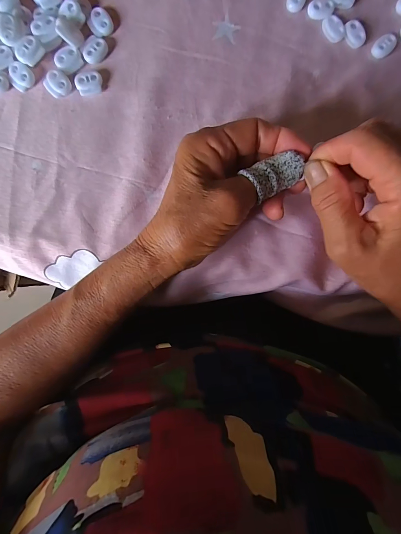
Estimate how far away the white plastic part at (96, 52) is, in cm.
23.9
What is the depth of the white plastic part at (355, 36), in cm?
24.4
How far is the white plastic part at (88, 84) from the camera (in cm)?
23.8
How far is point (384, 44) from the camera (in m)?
0.240
